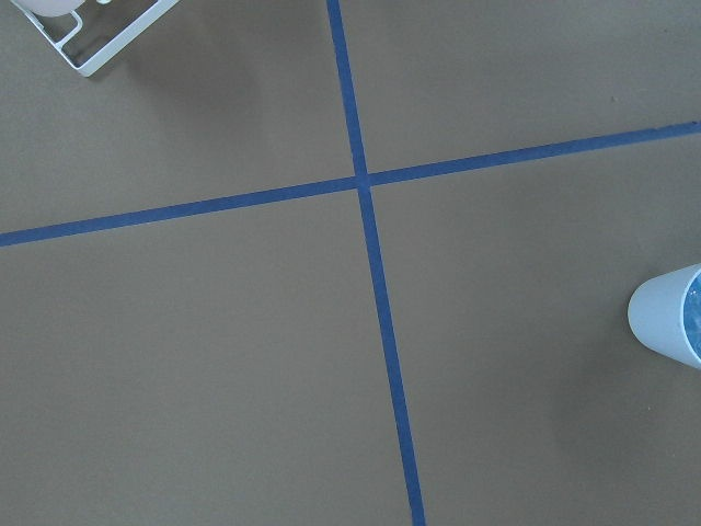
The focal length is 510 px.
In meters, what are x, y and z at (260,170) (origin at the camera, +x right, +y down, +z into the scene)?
(-0.071, -0.075, 0.398)

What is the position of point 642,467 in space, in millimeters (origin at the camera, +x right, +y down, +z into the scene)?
(219, 152, 382)

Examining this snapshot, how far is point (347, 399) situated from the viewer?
387 mm

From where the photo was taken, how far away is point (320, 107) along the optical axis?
15.74 inches

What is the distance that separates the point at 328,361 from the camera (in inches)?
15.31

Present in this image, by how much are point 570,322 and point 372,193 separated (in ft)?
0.591

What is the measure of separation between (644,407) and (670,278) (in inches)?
4.23

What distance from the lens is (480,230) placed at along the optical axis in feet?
1.290

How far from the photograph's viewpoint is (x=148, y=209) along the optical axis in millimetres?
397

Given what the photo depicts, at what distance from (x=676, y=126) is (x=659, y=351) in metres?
0.177

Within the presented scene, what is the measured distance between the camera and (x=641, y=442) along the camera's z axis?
0.383 metres

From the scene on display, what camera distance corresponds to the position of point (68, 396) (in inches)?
15.35

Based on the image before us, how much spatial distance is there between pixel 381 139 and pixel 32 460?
14.36 inches

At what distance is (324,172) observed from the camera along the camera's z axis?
397 mm

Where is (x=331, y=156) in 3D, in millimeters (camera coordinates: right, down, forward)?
(-15, -86, 398)

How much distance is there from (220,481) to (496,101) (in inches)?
14.22

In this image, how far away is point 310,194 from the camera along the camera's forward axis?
39.6 cm

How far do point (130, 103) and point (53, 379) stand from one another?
0.223 m
